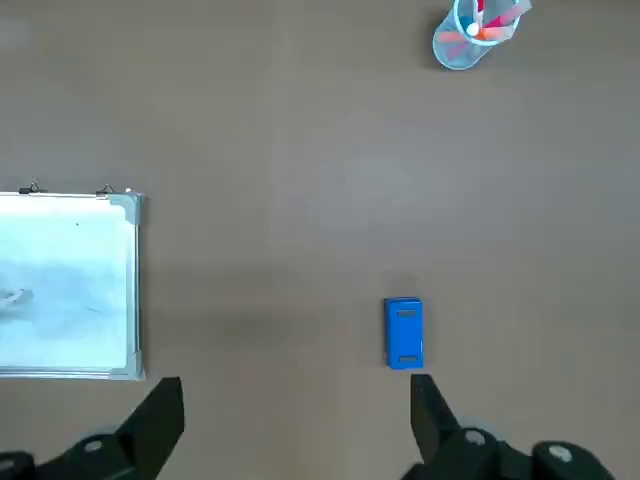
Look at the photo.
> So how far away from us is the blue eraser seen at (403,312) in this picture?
23.4 inches
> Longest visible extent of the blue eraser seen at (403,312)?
4.4 inches
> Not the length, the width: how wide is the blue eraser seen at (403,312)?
2.2 inches
